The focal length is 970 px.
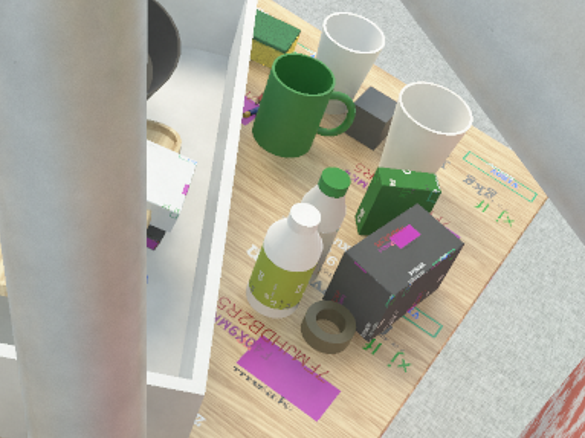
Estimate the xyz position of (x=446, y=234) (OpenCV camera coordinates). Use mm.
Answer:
(163, 16, 1026)

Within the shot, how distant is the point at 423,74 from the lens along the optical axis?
2765mm

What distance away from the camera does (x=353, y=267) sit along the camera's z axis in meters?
0.970

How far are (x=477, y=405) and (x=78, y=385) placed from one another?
1614mm

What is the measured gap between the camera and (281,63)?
44.71 inches

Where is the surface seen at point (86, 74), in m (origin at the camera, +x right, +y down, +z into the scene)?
(-0.080, -0.057, 0.380)

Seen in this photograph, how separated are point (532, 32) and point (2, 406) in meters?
0.648

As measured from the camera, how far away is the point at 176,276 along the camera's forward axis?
0.991 m

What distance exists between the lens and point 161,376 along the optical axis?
0.769 m

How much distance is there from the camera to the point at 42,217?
16.83 inches

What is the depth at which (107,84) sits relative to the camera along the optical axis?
1.275ft

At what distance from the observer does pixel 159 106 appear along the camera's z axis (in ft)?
3.797

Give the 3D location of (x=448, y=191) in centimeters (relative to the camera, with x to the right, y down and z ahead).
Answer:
(19.3, -3.4, 119.8)

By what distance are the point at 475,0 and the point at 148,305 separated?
740mm

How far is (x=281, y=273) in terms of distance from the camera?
0.943 meters
